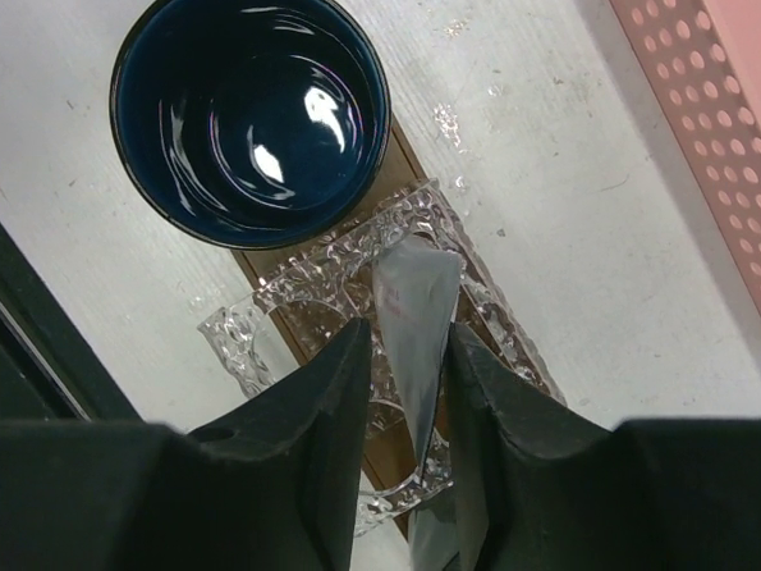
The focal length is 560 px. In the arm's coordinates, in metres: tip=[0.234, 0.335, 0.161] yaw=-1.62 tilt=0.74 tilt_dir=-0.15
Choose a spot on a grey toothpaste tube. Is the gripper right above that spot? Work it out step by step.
Grey toothpaste tube: at (412, 301)
Where the gripper would land: (405, 331)
Offset right in the picture ≈ 0.002 m
Offset up in the picture ≈ 0.008 m
Picture right, in the arm's axes = (cos(yaw), sin(yaw)) = (cos(-1.62), sin(-1.62)) = (-0.049, -0.999)
Picture up, in the arm's axes = (-sin(yaw), cos(yaw)) = (0.999, -0.049)
Move = offset right × picture right + offset up × picture up = 0.002 × (-0.049, -0.999) + 0.008 × (0.999, -0.049) = (0.008, -0.002) m
Goal = tip + move = (0.234, 0.335) + (0.008, -0.002) = (0.242, 0.333) m
Length of the move = √(0.008² + (-0.002)²) = 0.008 m
Lined up (within 0.02 m)? 0.008 < 0.02, so yes
